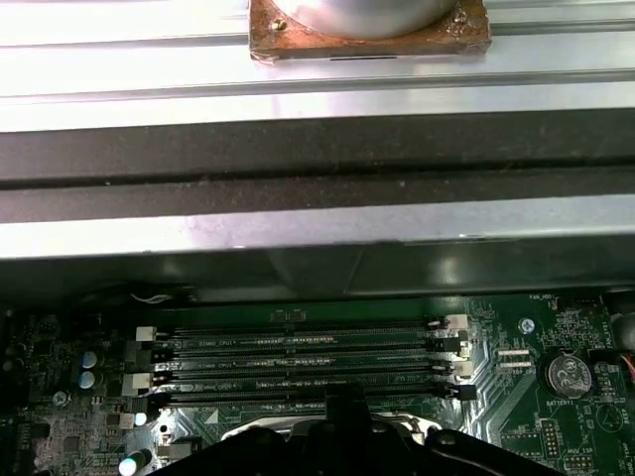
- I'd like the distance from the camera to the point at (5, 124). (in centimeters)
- It's 25.2 centimeters away.
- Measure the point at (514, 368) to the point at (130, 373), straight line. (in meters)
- Looks like 0.185 meters.
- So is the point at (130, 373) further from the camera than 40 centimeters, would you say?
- No.
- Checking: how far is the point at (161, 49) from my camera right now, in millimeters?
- Around 267 millimeters.
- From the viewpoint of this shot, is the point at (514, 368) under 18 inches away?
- Yes.
